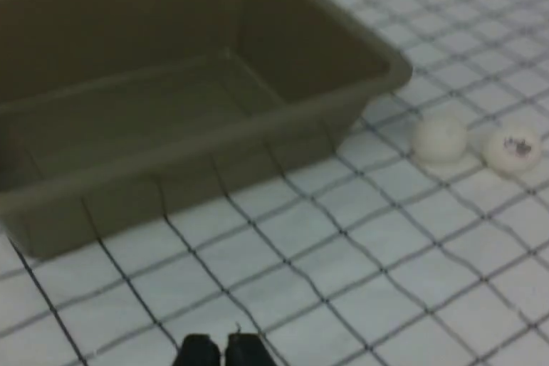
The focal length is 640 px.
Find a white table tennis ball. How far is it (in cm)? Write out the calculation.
Location: (438, 135)
Edge pixels: (411, 139), (466, 139)
Span in the image = 466 - 411 = 55 px
True span ≈ 4.1 cm
Distance = focal length * true span / span in the image = 640 * 4.1 / 55 = 47.7 cm
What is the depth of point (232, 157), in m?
0.41
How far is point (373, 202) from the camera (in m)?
0.46
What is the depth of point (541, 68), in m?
0.60
